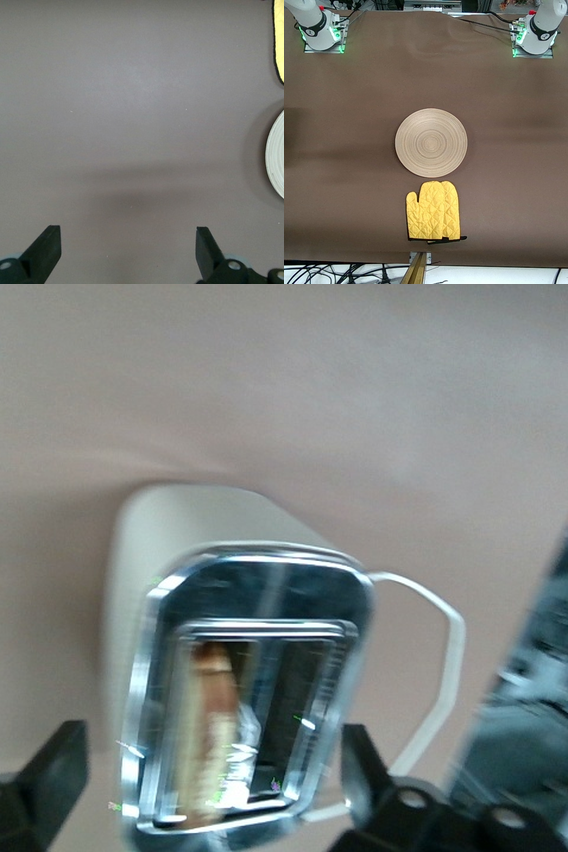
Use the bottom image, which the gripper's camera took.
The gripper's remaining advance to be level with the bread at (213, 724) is 3 in.
